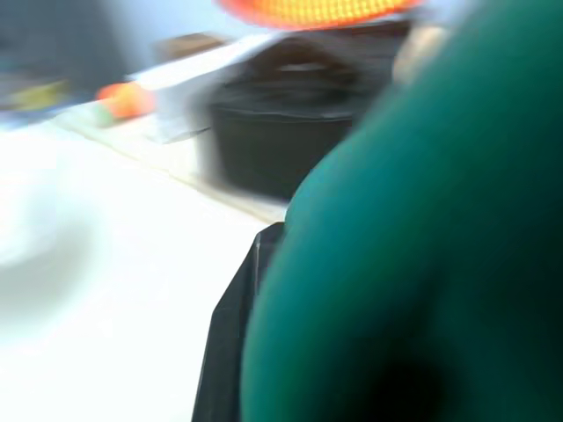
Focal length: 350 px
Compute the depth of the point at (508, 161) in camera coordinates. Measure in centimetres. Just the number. 5.3
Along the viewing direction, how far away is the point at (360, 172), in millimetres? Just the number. 64
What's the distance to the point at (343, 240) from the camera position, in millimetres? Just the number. 61
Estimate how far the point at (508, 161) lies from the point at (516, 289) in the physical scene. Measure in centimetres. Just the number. 2.0
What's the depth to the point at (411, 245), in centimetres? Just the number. 5.8
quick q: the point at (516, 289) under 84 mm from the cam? Yes.
